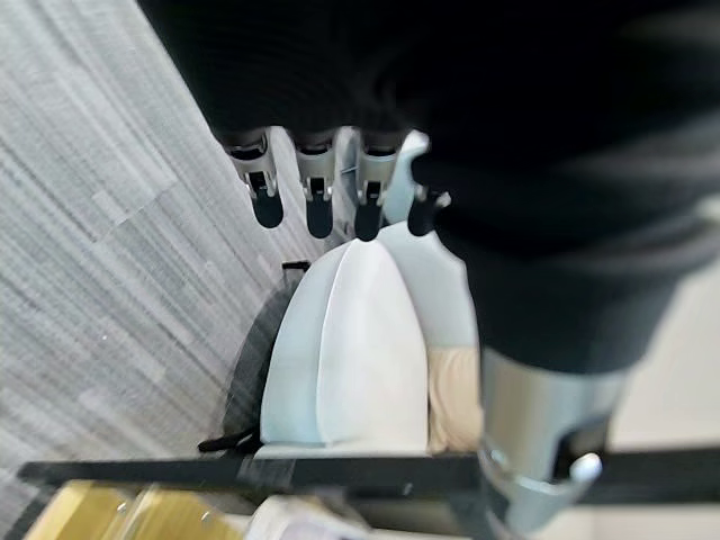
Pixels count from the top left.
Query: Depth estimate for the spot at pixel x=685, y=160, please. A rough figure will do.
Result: 5 cm
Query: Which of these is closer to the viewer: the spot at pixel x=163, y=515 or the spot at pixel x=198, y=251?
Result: The spot at pixel x=163, y=515
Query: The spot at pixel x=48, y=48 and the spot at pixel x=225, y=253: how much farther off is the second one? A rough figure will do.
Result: 31 cm
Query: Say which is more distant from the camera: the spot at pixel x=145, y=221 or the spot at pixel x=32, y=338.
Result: The spot at pixel x=145, y=221
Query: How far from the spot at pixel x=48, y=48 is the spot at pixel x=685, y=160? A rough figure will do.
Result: 99 cm
